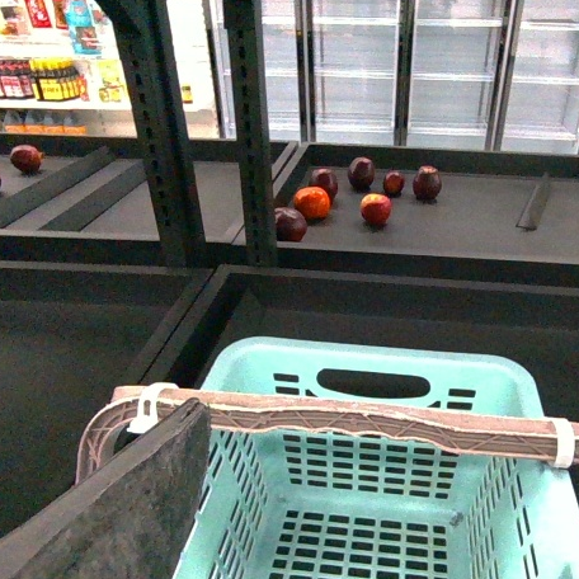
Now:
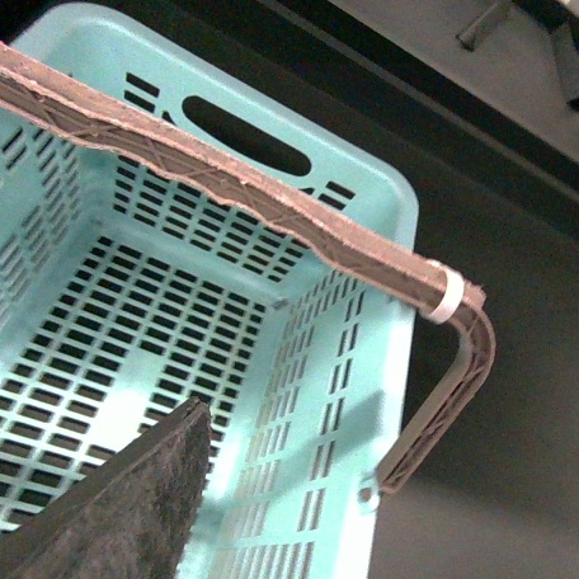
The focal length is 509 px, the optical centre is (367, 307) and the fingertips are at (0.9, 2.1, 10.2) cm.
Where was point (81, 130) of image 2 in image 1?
[255, 423]
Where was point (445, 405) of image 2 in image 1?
out of view
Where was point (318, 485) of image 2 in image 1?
out of view
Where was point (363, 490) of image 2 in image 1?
out of view
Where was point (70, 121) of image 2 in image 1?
[248, 420]
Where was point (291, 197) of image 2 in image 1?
[403, 412]
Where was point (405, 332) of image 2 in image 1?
[567, 493]
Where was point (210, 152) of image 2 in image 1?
[337, 403]
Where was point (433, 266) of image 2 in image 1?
[542, 420]
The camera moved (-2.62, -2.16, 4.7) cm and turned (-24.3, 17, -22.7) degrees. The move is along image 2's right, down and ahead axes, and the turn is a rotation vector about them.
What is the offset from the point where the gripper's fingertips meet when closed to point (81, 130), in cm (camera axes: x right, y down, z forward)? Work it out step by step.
Same point in image 1: (255, 423)
Lens distortion: small, but the shift is too small to rely on once the turn is undone
Estimated depth ≈ 17.4 cm
Right of the camera = (x - centre x) · depth / focal length = (81 - 367) · 17.4 / 509 = -9.8 cm
Down from the camera = (y - centre y) · depth / focal length = (130 - 307) · 17.4 / 509 = -6.1 cm
From the fingertips = (right, down, depth) - fingertips = (-9.8, -6.1, 17.4) - (0.9, 2.1, 10.2) = (-10.7, -8.2, 7.2) cm
Is that point where the fingertips would close? no
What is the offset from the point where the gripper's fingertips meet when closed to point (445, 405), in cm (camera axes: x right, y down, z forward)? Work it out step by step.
Same point in image 1: out of view, so can't triangulate
Estimated depth ≈ 25.3 cm
Right of the camera = (x - centre x) · depth / focal length = (445 - 367) · 25.3 / 509 = 3.9 cm
Down from the camera = (y - centre y) · depth / focal length = (405 - 307) · 25.3 / 509 = 4.9 cm
From the fingertips = (right, down, depth) - fingertips = (3.9, 4.9, 25.3) - (0.9, 2.1, 10.2) = (3.0, 2.8, 15.1) cm
Is that point where the fingertips would close? no
